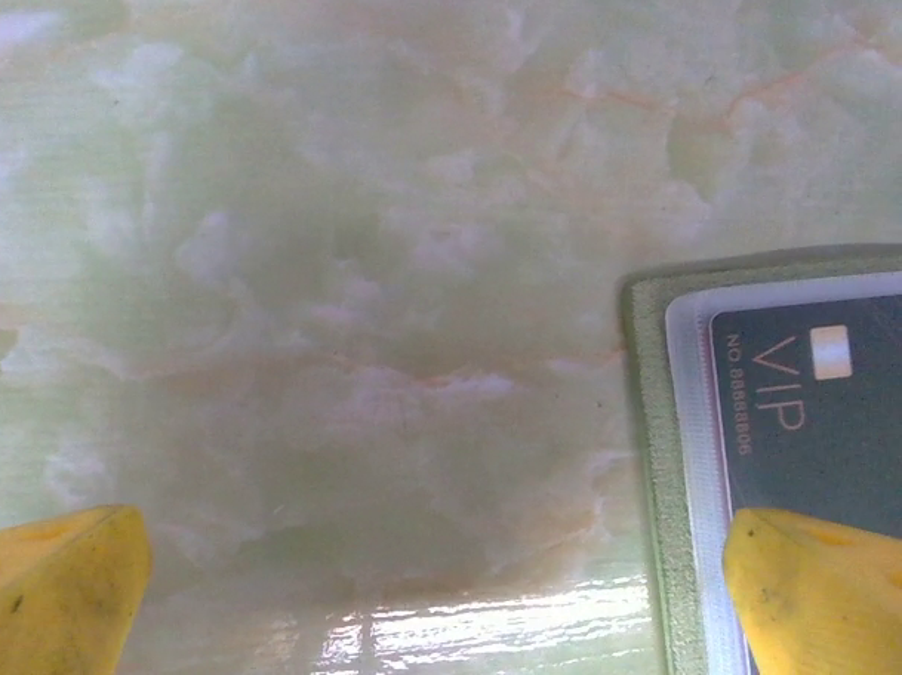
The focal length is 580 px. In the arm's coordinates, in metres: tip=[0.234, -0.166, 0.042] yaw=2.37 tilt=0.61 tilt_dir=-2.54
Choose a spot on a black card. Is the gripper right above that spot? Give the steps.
Black card: pixel (813, 410)
Going straight down, the gripper lands at: (416, 469)
Offset right in the image ≈ 0.084 m
Offset up in the image ≈ 0.013 m
Image right, in the arm's axes = (cos(yaw), sin(yaw)) = (cos(2.37), sin(2.37)) = (-0.717, 0.697)
Image up, in the arm's axes = (-sin(yaw), cos(yaw)) = (-0.697, -0.717)
Move = offset right × image right + offset up × image up = 0.084 × (-0.717, 0.697) + 0.013 × (-0.697, -0.717) = (-0.069, 0.049) m
Goal = tip + move = (0.234, -0.166) + (-0.069, 0.049) = (0.165, -0.117) m
Distance to move = √((-0.069)² + 0.049²) = 0.085 m
Lined up (within 0.02 m)? 0.085 ≥ 0.02, so no
